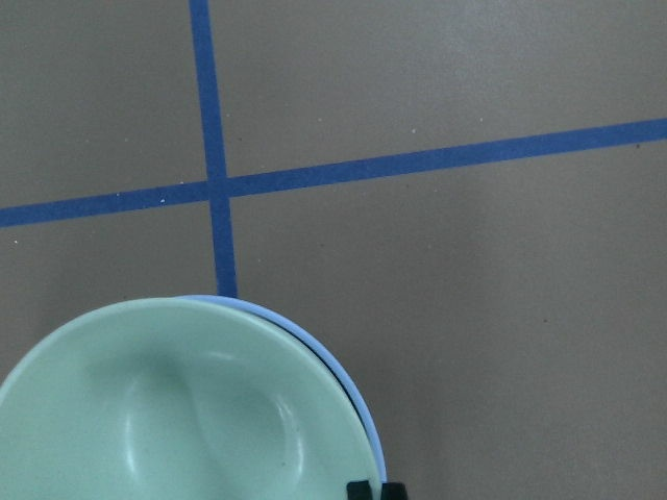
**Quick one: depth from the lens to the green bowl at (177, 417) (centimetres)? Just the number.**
19.7

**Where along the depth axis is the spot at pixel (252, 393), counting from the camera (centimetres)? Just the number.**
19.4

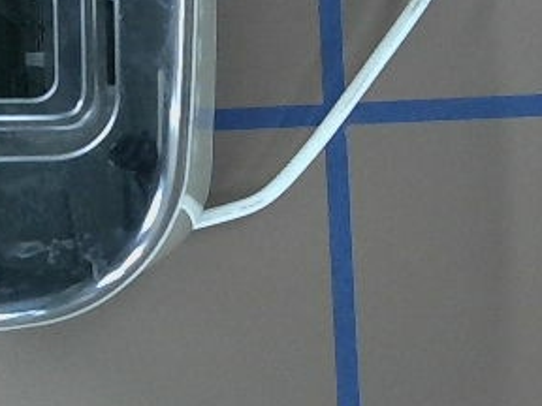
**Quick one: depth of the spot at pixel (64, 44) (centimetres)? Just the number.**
21.2

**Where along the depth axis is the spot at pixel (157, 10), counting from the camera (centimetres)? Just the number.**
21.3

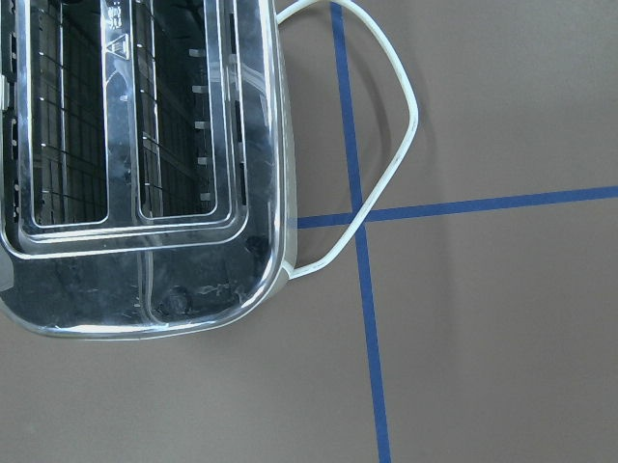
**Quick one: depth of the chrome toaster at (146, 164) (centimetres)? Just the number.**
23.2

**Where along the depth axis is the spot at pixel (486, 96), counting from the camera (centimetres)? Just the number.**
40.0

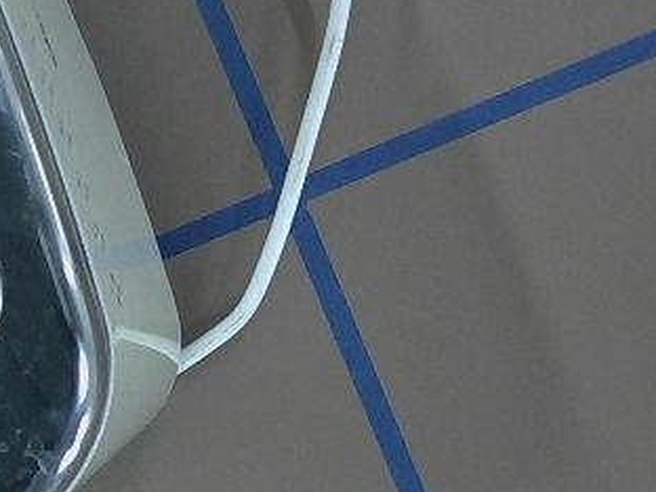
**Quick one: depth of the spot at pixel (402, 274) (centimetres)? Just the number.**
38.7

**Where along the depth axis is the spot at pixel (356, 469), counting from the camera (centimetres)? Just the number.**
38.2

